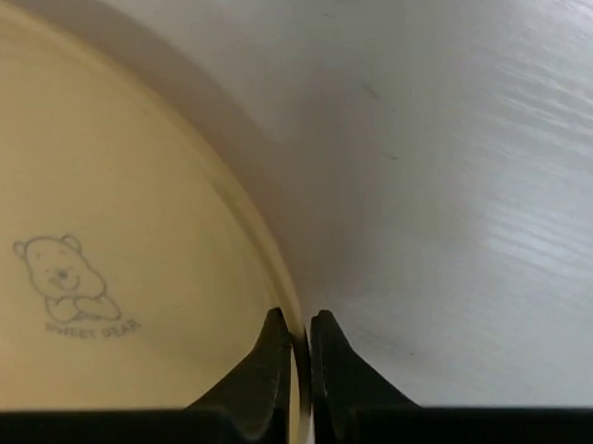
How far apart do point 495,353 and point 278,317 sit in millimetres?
69

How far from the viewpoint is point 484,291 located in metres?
0.140

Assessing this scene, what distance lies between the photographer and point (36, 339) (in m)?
0.187

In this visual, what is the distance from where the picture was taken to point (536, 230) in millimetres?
128

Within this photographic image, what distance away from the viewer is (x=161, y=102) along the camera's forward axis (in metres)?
0.137

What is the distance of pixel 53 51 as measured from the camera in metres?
0.133

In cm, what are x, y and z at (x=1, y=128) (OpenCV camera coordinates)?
(-8.6, -2.7, 14.9)

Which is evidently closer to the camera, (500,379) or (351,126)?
(351,126)

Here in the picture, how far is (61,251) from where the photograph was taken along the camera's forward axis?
16.5 cm

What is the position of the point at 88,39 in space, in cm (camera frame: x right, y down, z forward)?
(-5.5, -4.8, 13.5)

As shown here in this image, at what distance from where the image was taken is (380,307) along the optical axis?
15.1 centimetres

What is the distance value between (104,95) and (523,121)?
107 mm

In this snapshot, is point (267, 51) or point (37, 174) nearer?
point (267, 51)

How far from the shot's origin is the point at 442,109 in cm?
12.0

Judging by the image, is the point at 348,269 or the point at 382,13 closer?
the point at 382,13

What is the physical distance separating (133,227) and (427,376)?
105mm

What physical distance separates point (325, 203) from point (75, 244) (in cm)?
8.3

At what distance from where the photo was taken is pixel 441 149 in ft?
0.410

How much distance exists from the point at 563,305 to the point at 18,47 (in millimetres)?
163

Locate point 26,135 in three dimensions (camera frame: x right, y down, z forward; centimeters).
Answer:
(-7.9, -2.5, 14.8)

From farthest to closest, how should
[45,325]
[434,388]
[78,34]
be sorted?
[45,325], [434,388], [78,34]

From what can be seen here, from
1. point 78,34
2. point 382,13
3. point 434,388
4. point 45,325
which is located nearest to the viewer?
point 382,13

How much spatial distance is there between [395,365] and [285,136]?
0.083 meters
